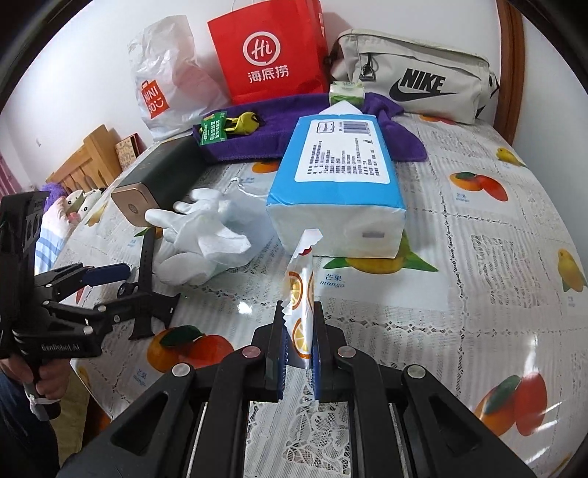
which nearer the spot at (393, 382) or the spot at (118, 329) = The spot at (393, 382)
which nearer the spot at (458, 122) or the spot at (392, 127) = The spot at (392, 127)
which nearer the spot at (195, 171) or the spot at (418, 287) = The spot at (418, 287)
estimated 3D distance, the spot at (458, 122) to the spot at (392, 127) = 268 mm
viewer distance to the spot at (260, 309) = 156 mm
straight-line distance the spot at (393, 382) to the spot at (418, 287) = 97 mm
